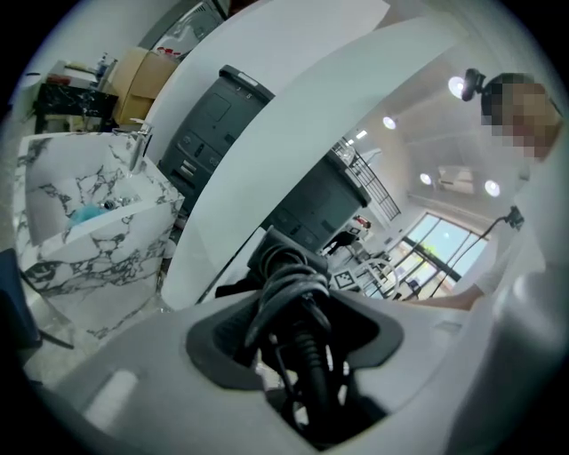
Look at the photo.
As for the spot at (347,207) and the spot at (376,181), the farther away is the spot at (376,181).
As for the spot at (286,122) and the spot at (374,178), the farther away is the spot at (374,178).
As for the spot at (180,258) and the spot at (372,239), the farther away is the spot at (372,239).
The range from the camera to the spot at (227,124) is 61.2 centimeters.
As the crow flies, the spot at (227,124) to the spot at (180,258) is 73.9 centimeters.
